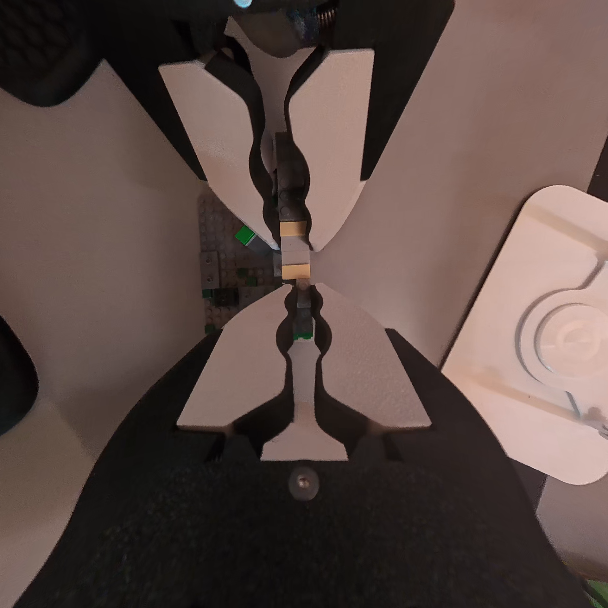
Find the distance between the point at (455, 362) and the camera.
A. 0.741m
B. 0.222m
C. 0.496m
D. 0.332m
B
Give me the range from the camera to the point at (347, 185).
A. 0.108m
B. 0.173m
A
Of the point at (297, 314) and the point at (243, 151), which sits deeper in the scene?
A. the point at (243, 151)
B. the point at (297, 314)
B
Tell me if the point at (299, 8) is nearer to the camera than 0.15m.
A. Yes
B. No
A
